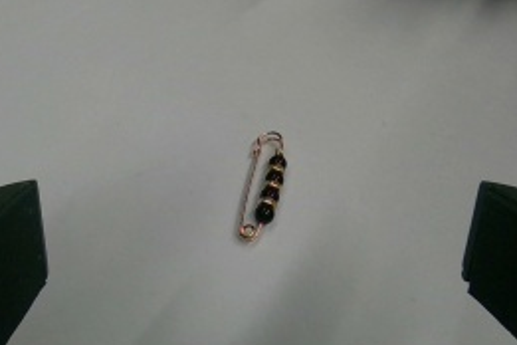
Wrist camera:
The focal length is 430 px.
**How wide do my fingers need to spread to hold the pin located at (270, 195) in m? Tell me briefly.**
Looks like 0.014m.

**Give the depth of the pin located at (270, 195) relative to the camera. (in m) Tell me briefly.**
Close to 0.170m.

